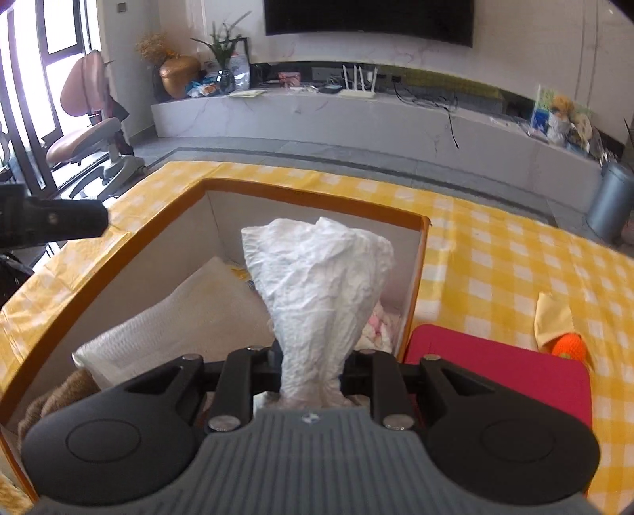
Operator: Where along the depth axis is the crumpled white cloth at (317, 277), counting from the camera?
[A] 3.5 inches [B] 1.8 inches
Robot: [A] 3.5 inches
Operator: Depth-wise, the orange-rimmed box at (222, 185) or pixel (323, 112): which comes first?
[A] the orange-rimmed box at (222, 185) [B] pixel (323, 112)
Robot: [A] the orange-rimmed box at (222, 185)
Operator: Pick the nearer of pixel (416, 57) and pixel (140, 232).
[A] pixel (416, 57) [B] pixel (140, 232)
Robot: [B] pixel (140, 232)
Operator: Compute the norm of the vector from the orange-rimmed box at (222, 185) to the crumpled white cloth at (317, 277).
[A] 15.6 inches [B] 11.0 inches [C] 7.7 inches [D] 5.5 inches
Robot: [C] 7.7 inches
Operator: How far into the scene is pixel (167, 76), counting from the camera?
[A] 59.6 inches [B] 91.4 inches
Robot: [A] 59.6 inches
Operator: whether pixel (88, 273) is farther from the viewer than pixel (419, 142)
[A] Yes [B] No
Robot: [B] No
